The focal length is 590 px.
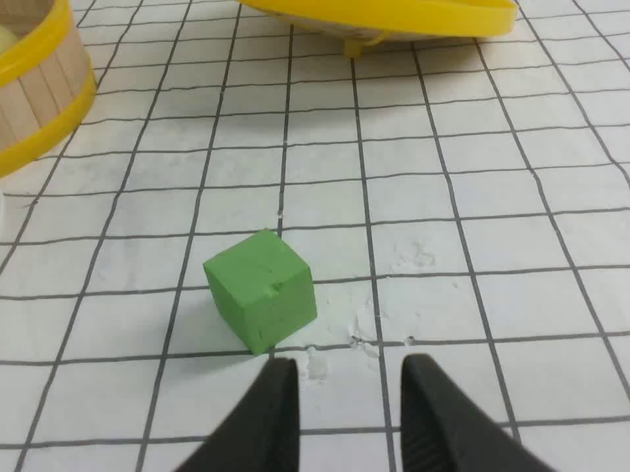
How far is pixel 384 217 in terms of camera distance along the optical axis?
32.1 cm

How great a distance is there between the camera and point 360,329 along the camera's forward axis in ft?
0.874

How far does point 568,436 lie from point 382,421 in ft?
0.228

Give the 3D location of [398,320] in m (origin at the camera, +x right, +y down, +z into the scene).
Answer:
(0.038, 0.039, 0.268)

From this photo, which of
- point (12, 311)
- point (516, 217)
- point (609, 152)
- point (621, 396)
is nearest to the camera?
point (621, 396)

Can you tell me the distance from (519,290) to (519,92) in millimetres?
183

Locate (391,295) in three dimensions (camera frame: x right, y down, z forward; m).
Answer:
(0.036, 0.028, 0.280)

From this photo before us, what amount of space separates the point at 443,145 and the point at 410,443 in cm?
28.6

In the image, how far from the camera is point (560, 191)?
32.6 centimetres

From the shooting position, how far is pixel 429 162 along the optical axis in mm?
356

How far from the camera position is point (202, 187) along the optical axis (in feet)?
1.159

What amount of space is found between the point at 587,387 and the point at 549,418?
23mm

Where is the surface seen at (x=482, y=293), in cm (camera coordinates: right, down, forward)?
(7.8, 2.7, 27.6)

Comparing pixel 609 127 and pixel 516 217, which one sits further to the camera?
pixel 609 127

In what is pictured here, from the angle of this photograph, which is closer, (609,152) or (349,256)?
(349,256)

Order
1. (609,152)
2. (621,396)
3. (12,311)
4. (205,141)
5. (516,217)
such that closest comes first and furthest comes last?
(621,396) < (12,311) < (516,217) < (609,152) < (205,141)

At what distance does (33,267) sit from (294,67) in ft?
0.796

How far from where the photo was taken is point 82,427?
0.790 feet

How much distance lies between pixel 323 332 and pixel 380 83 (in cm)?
22.8

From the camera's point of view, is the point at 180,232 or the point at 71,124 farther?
the point at 71,124

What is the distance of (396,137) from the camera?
376mm

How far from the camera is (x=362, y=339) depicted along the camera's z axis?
0.859 ft

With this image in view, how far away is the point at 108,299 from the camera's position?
292 millimetres
